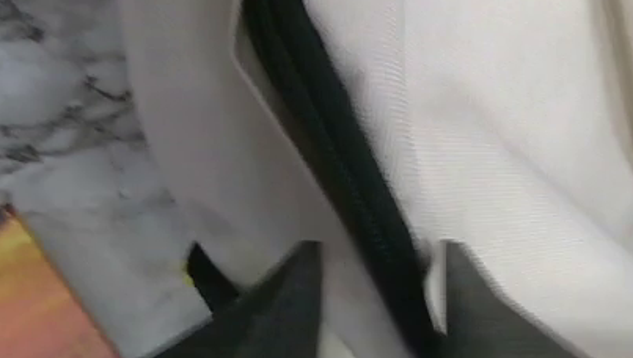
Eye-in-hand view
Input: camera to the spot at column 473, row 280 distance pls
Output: That's 11.3 centimetres.
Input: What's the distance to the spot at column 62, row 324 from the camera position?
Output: Close to 18.7 centimetres.
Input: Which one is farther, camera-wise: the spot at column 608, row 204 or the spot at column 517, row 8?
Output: The spot at column 608, row 204 is the farther one.
